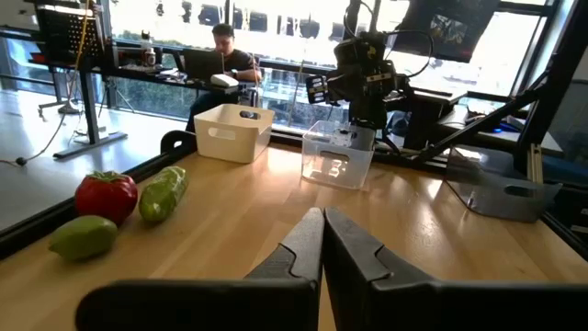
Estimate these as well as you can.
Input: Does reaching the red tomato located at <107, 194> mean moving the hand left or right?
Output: left
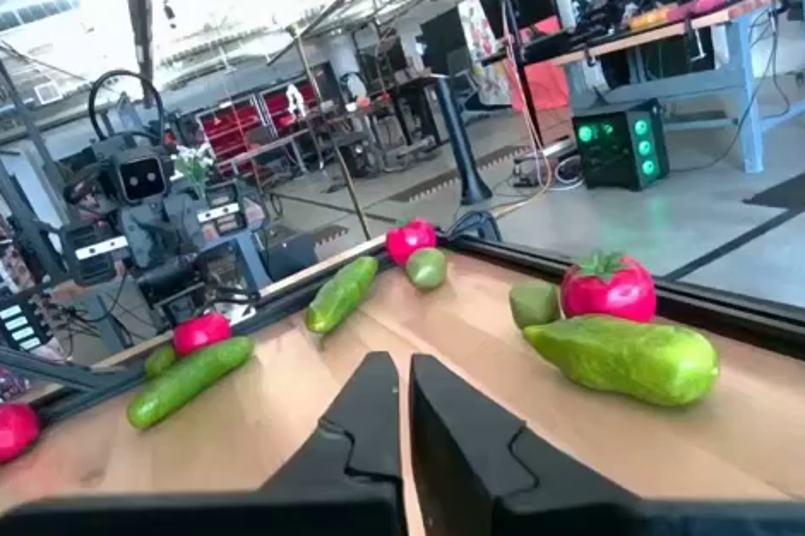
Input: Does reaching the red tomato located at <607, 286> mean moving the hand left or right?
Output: right
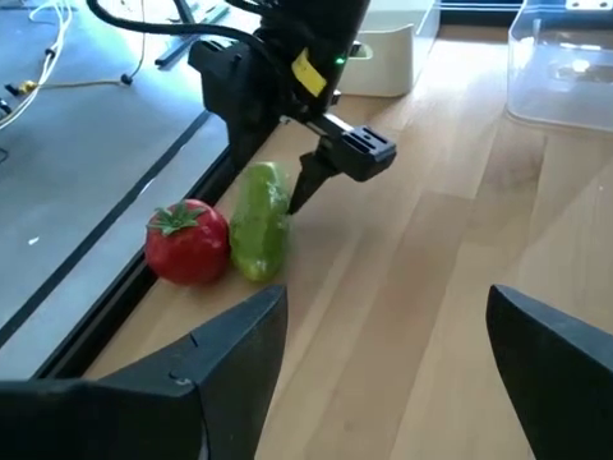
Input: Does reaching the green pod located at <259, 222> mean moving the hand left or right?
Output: left
